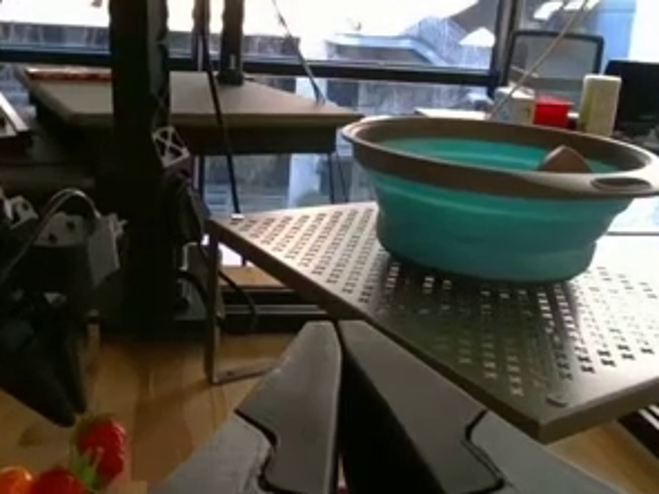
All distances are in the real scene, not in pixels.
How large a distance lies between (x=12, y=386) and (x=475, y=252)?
0.29 m

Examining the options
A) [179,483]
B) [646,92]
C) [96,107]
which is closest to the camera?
[179,483]

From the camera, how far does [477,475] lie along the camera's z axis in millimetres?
63

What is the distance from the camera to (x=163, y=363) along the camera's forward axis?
0.61 meters

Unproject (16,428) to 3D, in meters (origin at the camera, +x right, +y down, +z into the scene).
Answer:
(-0.220, 0.127, 0.494)

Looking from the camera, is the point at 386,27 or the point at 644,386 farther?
the point at 386,27

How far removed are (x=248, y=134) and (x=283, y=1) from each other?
8.018 ft

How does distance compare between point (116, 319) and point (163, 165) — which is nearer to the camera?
point (163, 165)

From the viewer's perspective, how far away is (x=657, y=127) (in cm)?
264.3

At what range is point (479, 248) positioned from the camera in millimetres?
425

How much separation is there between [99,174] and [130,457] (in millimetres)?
252

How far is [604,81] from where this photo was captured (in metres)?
2.35

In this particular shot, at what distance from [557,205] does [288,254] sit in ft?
0.55

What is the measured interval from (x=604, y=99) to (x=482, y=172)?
2163 mm

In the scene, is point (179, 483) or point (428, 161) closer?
point (179, 483)

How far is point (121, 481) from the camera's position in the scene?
1.482ft

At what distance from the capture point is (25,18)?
3.06 metres

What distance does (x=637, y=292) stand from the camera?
463 mm

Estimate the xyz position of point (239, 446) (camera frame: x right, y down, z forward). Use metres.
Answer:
(-0.008, 0.018, 0.067)

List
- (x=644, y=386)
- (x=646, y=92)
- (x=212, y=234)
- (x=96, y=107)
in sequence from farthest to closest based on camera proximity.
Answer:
1. (x=646, y=92)
2. (x=96, y=107)
3. (x=212, y=234)
4. (x=644, y=386)

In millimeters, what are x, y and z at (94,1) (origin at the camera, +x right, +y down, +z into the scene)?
(-1046, -1095, 3092)

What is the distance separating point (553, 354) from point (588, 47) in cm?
346.1

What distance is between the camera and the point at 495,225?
16.22 inches
